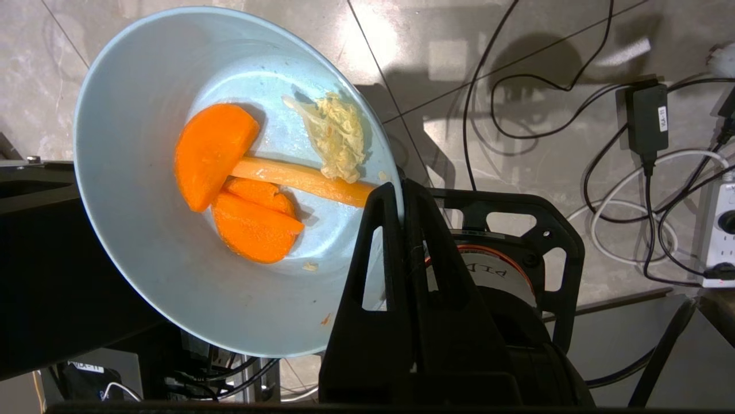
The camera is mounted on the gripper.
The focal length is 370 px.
Please estimate how far the surface at (684, 66) lies from the surface at (587, 130). (in inches) 6.6 inches.
For this photo, is the surface at (587, 130) or the surface at (22, 38) closer to the camera? The surface at (587, 130).
What's the distance between the surface at (650, 90) and the surface at (22, 38), in inches? 49.9 inches.
Has the surface at (59, 64) got more than 17 inches of space between it and the camera? Yep.
